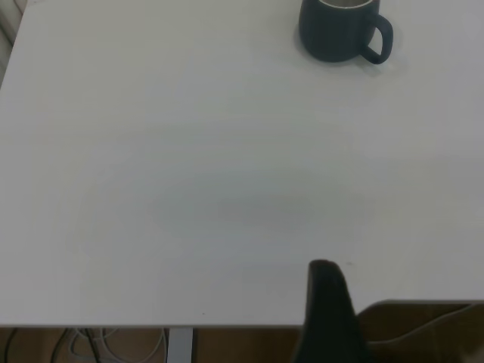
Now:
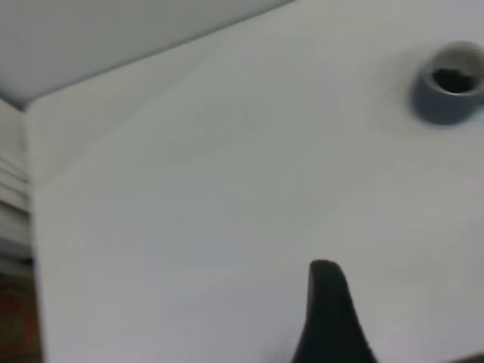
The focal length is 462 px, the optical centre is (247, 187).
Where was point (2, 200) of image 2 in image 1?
out of view
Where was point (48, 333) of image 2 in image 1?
out of view
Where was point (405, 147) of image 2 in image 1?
[452, 70]
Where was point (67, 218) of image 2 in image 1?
[55, 35]
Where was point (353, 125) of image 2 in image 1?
[402, 35]
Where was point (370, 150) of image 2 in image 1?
[413, 62]
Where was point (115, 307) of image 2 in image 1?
[72, 134]
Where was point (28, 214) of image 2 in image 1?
[13, 38]
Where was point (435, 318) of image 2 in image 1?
[437, 244]
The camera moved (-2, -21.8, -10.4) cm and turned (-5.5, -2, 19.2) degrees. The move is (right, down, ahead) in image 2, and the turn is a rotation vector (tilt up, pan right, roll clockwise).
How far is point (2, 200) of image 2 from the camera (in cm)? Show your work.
In image 1: out of view, so can't triangulate
Depth by eye ≈ 73.4 cm
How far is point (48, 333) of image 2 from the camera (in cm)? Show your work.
In image 1: out of view, so can't triangulate
Depth by eye ≈ 66.8 cm
